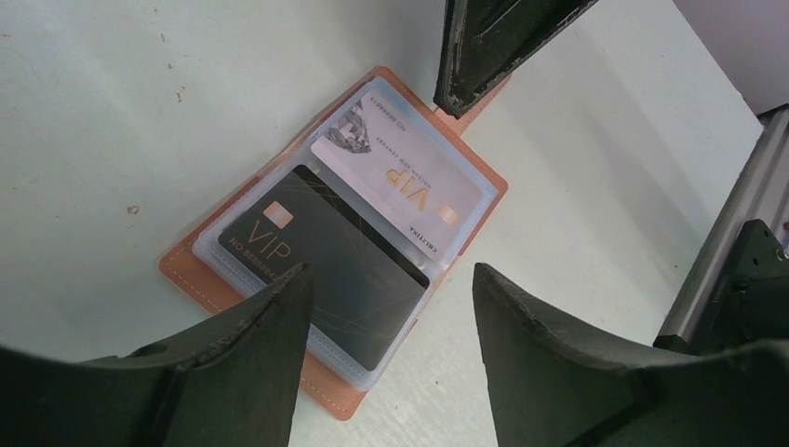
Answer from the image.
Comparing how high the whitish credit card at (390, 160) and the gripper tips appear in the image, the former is higher.
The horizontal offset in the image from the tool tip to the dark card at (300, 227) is 41 millimetres left.
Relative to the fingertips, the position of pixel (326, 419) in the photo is lower.
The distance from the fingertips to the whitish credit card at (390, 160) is 78 millimetres.
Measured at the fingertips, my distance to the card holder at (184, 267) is 87 millimetres.
